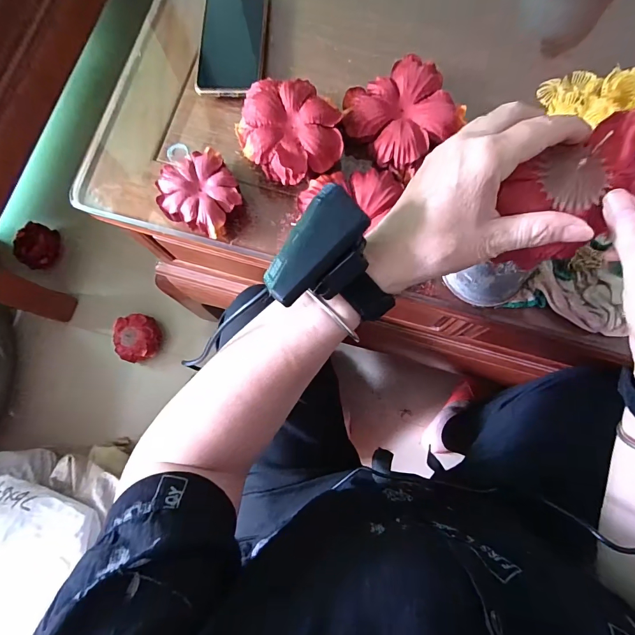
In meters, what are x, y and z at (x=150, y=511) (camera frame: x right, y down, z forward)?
(-0.096, 0.113, 0.212)

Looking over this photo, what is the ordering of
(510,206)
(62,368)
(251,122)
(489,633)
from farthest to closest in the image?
(62,368)
(251,122)
(510,206)
(489,633)

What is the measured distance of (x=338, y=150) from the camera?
38.6 cm

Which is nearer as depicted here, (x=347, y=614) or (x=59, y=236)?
(x=347, y=614)

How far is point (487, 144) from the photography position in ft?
0.694

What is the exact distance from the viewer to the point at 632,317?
0.750ft

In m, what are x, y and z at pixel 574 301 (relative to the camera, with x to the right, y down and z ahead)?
(0.252, -0.015, 0.350)

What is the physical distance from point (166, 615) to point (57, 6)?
1.030 m

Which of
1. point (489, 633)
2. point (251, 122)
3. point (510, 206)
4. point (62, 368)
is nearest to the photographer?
point (489, 633)

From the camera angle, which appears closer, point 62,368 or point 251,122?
point 251,122

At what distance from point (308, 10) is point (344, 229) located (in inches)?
16.80

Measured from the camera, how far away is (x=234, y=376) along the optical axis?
0.248m

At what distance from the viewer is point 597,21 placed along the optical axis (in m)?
0.620

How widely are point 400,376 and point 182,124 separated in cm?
67.5

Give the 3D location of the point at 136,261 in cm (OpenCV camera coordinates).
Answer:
(-50.8, -15.4, 108.2)

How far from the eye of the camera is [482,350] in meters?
0.543

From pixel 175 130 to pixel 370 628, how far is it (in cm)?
50.3

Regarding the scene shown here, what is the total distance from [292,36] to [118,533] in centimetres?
54.0

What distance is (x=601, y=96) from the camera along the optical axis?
1.313 feet

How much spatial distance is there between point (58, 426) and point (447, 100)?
1.093m

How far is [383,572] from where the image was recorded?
0.206 m

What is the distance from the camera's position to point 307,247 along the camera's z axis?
0.694 ft

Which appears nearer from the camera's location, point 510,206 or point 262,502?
point 510,206
